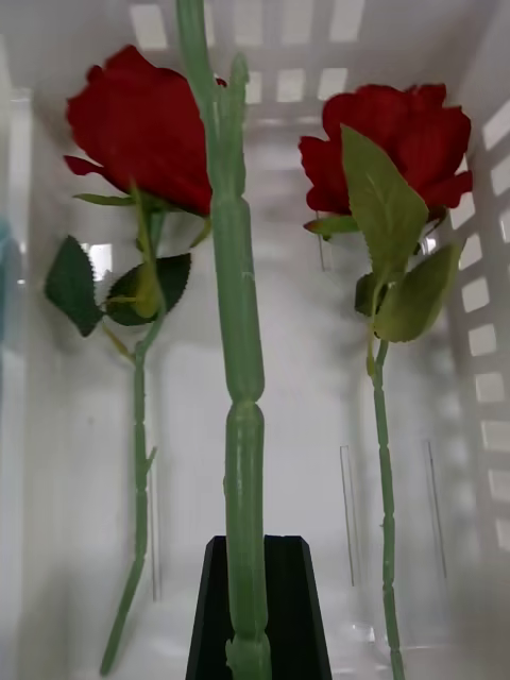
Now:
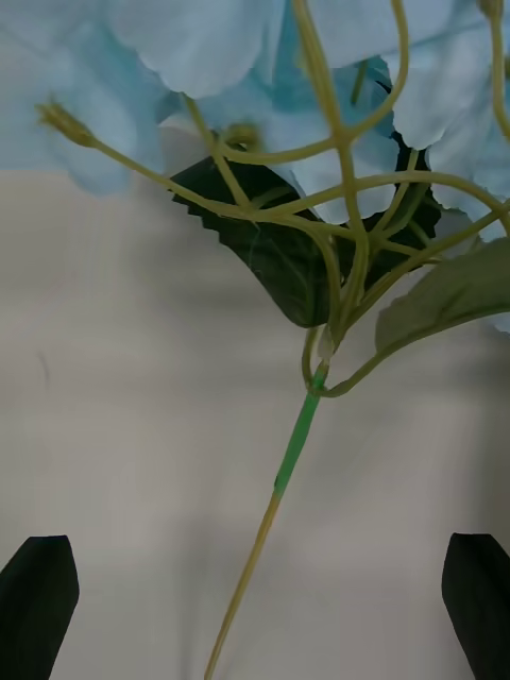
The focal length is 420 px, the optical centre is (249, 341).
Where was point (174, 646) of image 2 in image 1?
out of view
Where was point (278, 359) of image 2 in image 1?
out of view
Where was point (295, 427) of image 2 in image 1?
out of view
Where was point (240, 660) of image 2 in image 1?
out of view
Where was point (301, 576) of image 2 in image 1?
out of view
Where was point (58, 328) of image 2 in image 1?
out of view
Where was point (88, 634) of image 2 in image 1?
out of view
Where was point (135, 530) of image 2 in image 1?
out of view
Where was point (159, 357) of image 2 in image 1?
out of view
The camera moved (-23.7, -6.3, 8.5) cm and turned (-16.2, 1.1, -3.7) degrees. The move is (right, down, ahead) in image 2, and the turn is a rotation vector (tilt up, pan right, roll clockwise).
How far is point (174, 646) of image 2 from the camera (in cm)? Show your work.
Same point in image 1: out of view, so can't triangulate
Depth ~ 16.1 cm
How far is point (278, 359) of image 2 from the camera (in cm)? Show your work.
Same point in image 1: out of view, so can't triangulate
Depth ~ 14.9 cm
